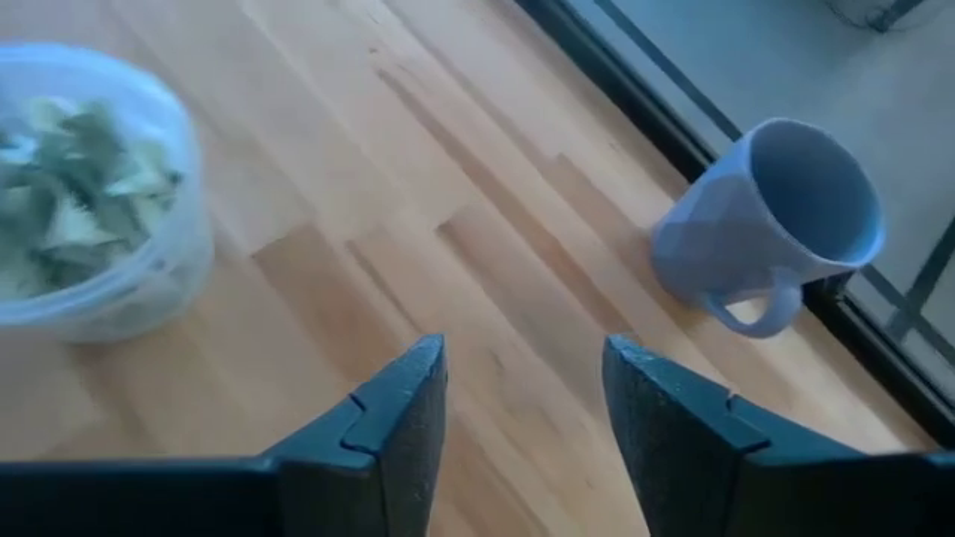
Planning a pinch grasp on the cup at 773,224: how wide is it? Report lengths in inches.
3.0 inches
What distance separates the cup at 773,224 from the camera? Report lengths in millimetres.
228 millimetres
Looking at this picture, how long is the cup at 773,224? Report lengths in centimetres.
11.5 centimetres
